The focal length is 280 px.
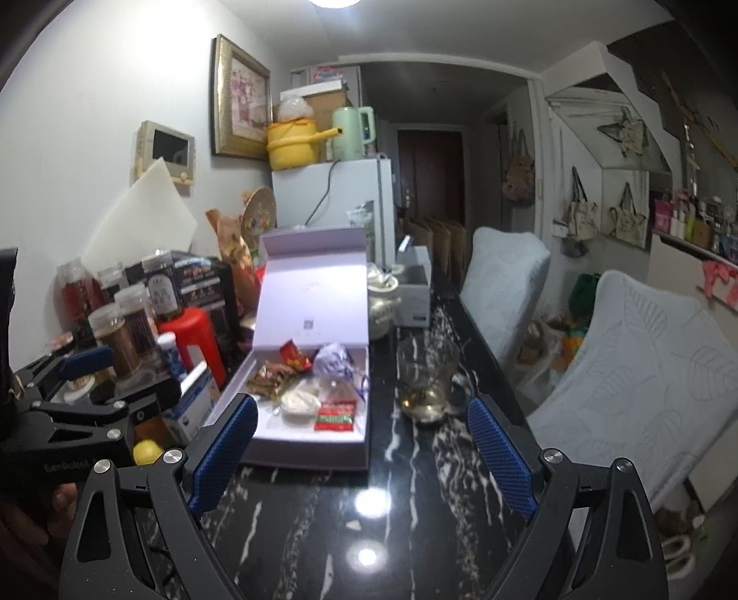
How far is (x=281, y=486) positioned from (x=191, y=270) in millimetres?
434

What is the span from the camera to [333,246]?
1.976 ft

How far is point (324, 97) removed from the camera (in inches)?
41.35

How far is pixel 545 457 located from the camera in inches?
2.82

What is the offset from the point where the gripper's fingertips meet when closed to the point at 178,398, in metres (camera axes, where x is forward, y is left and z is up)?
(0.012, 0.113, -0.014)

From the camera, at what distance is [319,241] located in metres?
0.591

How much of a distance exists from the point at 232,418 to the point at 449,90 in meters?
2.831

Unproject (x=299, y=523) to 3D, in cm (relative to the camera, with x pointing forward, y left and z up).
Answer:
(25.6, 7.4, -23.9)

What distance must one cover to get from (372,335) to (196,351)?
360 mm

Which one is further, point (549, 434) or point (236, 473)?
point (549, 434)

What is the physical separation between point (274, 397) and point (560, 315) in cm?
226.6

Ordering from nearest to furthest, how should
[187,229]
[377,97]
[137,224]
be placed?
[137,224] → [187,229] → [377,97]

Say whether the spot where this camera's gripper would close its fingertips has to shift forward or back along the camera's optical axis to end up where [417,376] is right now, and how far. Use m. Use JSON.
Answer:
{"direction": "forward", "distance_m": 0.233}

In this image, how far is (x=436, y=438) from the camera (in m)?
0.369

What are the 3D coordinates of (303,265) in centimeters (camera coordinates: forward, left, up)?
(59.3, 12.9, 10.6)

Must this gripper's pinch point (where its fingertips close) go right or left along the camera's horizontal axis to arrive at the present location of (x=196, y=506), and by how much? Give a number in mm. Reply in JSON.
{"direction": "left", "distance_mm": 51}

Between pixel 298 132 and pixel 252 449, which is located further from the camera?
pixel 298 132

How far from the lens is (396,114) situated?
286.1 cm

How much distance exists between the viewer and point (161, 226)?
54.0 cm

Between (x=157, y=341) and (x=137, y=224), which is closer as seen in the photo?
(x=157, y=341)

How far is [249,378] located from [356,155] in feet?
3.210

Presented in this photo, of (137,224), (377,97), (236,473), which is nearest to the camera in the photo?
(236,473)

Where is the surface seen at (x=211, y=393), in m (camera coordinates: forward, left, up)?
(0.421, 0.258, -0.134)

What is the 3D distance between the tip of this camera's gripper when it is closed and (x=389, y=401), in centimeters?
34.2

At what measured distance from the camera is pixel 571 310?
1727 mm

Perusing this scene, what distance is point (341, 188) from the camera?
108.7 cm

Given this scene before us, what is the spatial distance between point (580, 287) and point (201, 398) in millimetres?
2198
